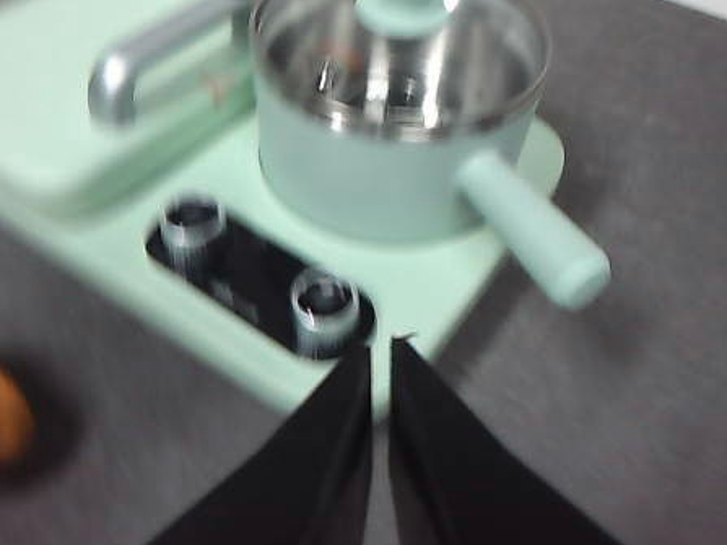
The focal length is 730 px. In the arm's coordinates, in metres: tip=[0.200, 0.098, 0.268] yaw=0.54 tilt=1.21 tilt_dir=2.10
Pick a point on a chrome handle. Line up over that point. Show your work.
Chrome handle: pixel (121, 65)
Where the gripper would land: below the image
Error right in the image ~ -0.130 m
Error up in the image ~ 0.253 m
Image right, in the arm's axes = (cos(yaw), sin(yaw)) = (cos(0.54), sin(0.54)) = (0.858, 0.514)
Image up, in the arm's axes = (-sin(yaw), cos(yaw)) = (-0.514, 0.858)
Move = error right * image right + error up * image up = -0.130 * (0.858, 0.514) + 0.253 * (-0.514, 0.858) = (-0.242, 0.150) m
New position = tip + move = (0.200, 0.098) + (-0.242, 0.150) = (-0.042, 0.248) m
Length of the move = sqrt((-0.242)**2 + 0.150**2) = 0.285 m
Lined up already (within 0.02 m)? 0.285 >= 0.02, so no
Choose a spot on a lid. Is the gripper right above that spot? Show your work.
Lid: pixel (399, 44)
Where the gripper would land: below the image
Error right in the image ~ 0.013 m
Error up in the image ~ 0.247 m
Image right, in the arm's axes = (cos(yaw), sin(yaw)) = (cos(0.54), sin(0.54)) = (0.858, 0.514)
Image up, in the arm's axes = (-sin(yaw), cos(yaw)) = (-0.514, 0.858)
Move = error right * image right + error up * image up = 0.013 * (0.858, 0.514) + 0.247 * (-0.514, 0.858) = (-0.116, 0.219) m
New position = tip + move = (0.200, 0.098) + (-0.116, 0.219) = (0.084, 0.317) m
Length of the move = sqrt((-0.116)**2 + 0.219**2) = 0.248 m
Lined up (within 0.02 m)? 0.248 >= 0.02, so no
